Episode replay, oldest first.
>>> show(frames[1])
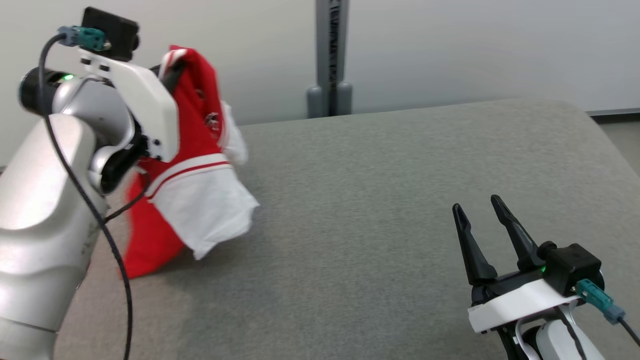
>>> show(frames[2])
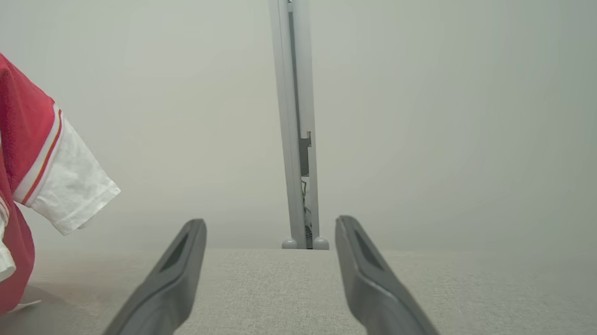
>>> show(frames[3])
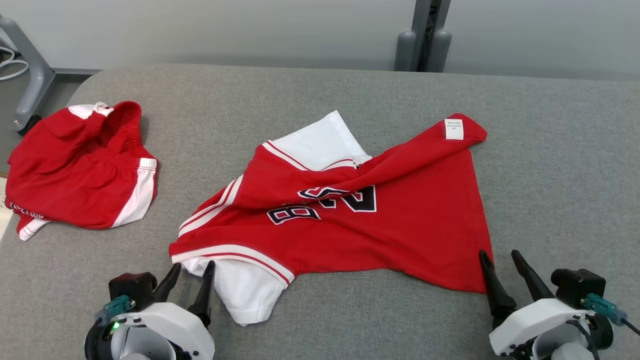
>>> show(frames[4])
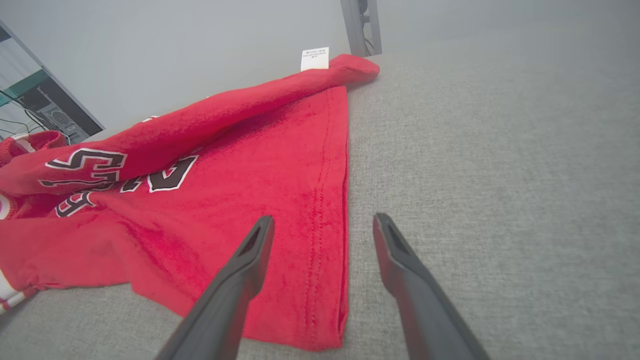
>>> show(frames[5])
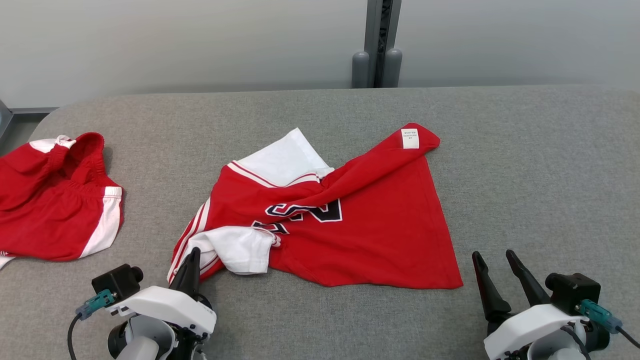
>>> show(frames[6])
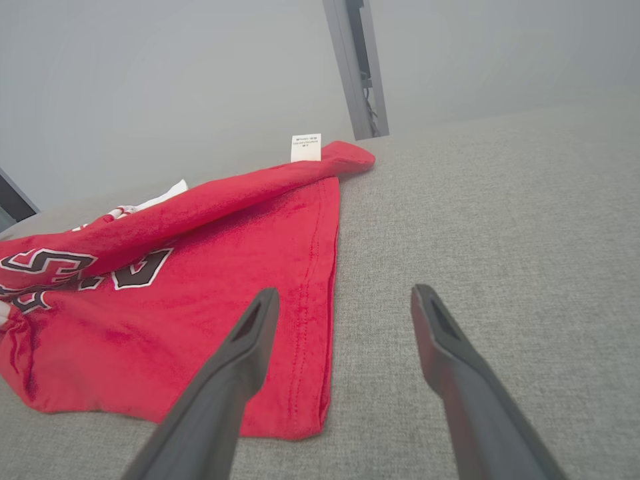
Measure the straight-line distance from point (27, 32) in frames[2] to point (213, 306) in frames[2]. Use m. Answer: About 0.76 meters
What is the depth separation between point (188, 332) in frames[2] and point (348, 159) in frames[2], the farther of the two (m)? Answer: About 0.39 meters
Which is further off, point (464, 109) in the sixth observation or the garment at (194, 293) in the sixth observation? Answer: Point (464, 109) in the sixth observation
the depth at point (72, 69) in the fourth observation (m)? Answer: About 0.66 meters
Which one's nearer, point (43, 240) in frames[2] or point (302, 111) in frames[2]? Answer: Point (302, 111) in frames[2]
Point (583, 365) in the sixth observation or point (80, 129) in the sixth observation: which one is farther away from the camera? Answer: Point (80, 129) in the sixth observation
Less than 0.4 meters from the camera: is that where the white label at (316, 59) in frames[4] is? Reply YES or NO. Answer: YES
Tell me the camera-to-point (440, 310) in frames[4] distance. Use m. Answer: About 0.06 meters
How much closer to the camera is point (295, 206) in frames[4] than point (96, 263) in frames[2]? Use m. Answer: 0.33 meters
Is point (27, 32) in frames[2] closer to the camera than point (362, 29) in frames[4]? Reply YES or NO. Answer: NO
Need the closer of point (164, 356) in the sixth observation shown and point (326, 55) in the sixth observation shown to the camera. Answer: Point (164, 356) in the sixth observation shown
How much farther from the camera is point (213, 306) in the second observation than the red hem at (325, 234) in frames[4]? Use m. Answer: 0.22 meters
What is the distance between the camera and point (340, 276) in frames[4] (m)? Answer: About 0.11 meters
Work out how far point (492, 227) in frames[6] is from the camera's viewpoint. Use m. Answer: About 0.19 meters
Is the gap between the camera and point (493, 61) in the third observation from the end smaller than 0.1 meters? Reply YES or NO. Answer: NO
